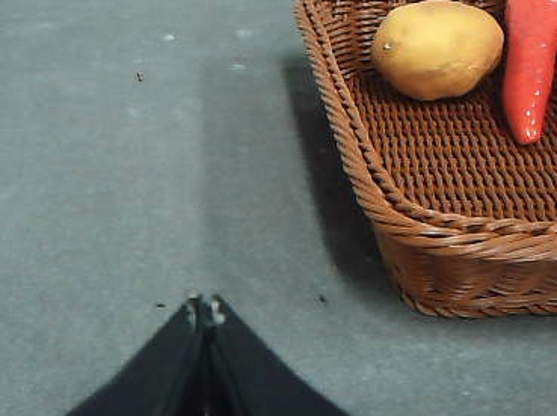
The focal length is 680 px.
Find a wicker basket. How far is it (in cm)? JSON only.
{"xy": [492, 225], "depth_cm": 25.9}
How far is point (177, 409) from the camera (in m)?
0.10
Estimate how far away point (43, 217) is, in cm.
36.2
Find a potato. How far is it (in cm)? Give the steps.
Location: (436, 47)
Edge pixels: (372, 50), (500, 50)
Size in pixels = 500 − 372 = 128 px
Real size ≈ 8.0 cm
Distance from the camera = focal length × real size / size in pixels = 680 × 8.0 / 128 = 42.5 cm
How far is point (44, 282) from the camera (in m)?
0.32
